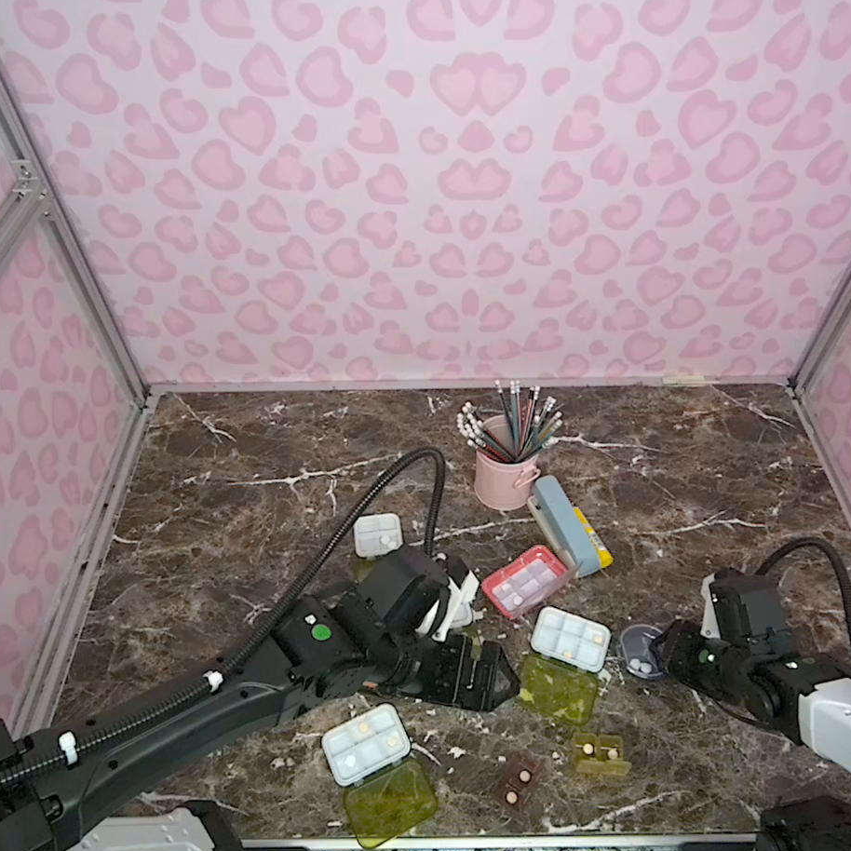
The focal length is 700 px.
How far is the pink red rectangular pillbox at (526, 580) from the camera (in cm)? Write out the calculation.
Opposite edges: (491, 602), (561, 558)
True size ≈ 12.1 cm
Apparent size = √((561 − 491)² + (602 − 558)²) = 83 px
Distance from the camera = focal length × true size ÷ apparent size = 700 × 12.1 ÷ 83 = 102.0 cm
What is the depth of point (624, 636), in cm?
91.5
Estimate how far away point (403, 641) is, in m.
0.644
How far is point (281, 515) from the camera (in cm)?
107.2
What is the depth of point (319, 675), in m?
0.533
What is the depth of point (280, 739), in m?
0.854
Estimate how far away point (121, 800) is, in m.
0.452
